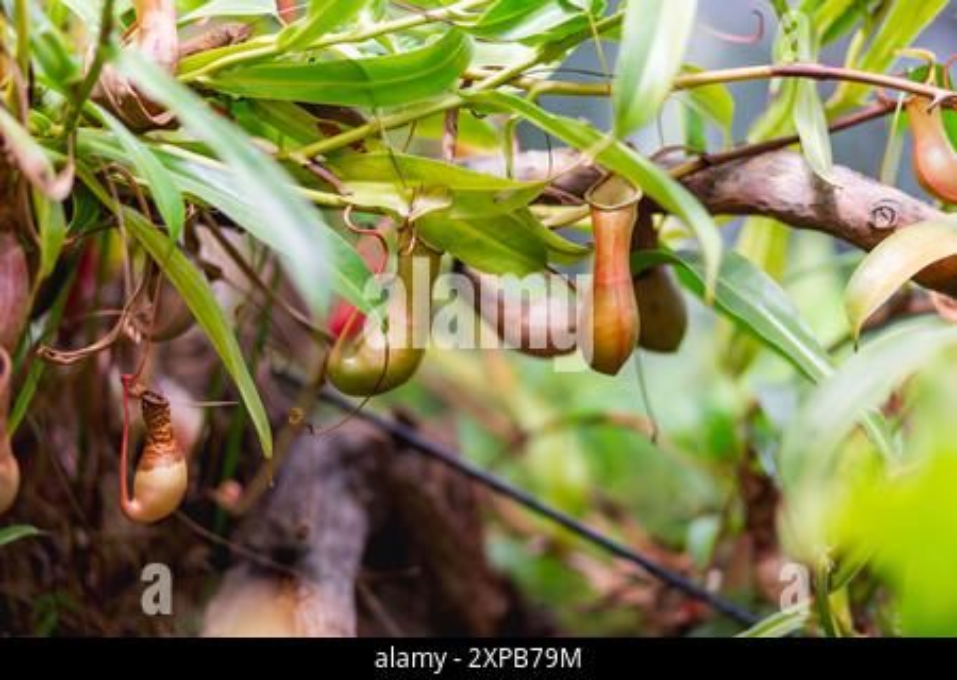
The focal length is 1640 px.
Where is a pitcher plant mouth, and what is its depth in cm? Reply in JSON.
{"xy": [613, 194], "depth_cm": 89.5}
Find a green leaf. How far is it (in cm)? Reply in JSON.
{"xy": [354, 77], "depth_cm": 90.3}
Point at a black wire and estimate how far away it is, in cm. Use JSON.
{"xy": [539, 506], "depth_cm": 123.5}
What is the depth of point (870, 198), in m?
0.94
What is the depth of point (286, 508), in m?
1.29
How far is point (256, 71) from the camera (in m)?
0.90
